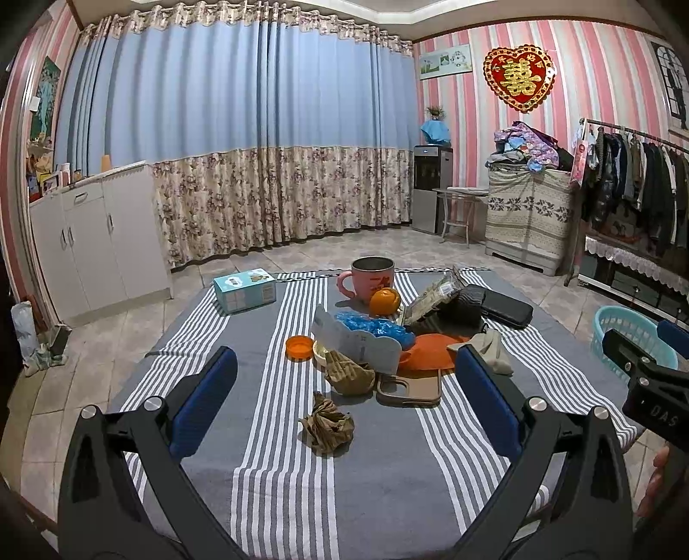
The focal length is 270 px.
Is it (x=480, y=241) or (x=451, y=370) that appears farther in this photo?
(x=480, y=241)

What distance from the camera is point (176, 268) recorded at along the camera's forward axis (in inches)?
81.07

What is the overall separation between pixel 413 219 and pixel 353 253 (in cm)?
123.8

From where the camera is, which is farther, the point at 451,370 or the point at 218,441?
the point at 451,370

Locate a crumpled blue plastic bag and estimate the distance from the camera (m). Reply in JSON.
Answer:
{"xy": [374, 327], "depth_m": 0.309}

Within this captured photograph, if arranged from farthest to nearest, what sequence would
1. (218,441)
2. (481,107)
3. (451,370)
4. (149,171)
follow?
1. (481,107)
2. (149,171)
3. (451,370)
4. (218,441)

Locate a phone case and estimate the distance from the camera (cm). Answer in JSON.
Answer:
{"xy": [409, 387], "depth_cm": 28.9}

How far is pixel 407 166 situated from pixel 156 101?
283.3 centimetres

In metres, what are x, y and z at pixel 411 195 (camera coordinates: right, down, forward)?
(0.837, -0.977, 3.142)

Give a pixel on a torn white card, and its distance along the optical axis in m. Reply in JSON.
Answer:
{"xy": [357, 340], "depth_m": 0.297}

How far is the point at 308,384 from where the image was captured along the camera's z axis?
0.302 metres

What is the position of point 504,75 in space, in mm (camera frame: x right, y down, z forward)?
(1674, -2070, 1802)

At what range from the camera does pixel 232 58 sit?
1652mm

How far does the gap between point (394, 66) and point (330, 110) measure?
1.203m

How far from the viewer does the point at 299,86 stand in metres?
2.087

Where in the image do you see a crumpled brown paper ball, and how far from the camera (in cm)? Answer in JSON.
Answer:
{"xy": [327, 426], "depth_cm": 20.6}

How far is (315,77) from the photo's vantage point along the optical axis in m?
2.124

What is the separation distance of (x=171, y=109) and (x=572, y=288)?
355.0cm

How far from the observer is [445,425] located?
230mm

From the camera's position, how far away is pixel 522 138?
1.676 meters

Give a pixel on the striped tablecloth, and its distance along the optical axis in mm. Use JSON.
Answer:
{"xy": [275, 474], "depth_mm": 175}

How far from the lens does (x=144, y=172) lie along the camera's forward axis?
118.9 cm

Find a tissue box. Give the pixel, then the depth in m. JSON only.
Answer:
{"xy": [244, 290], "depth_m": 0.464}
